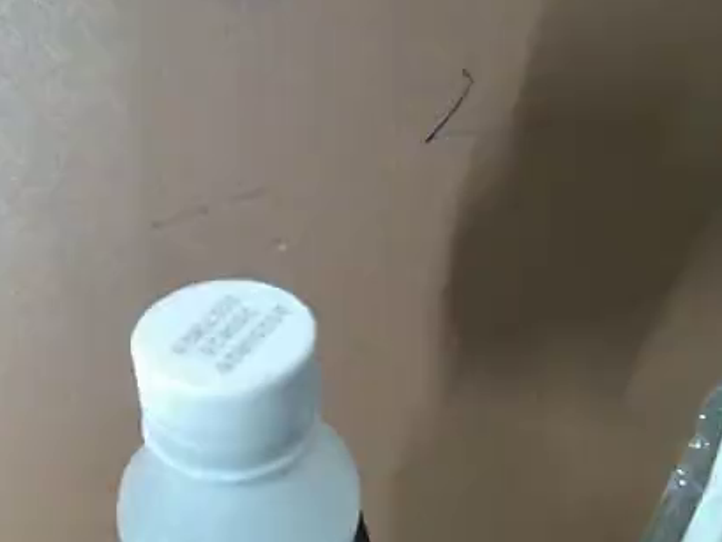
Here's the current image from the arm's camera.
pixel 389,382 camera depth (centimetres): 22.5
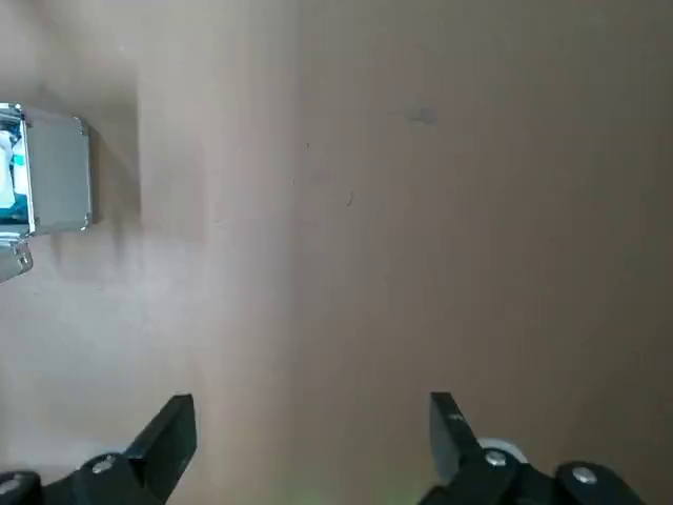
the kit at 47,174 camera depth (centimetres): 51.9
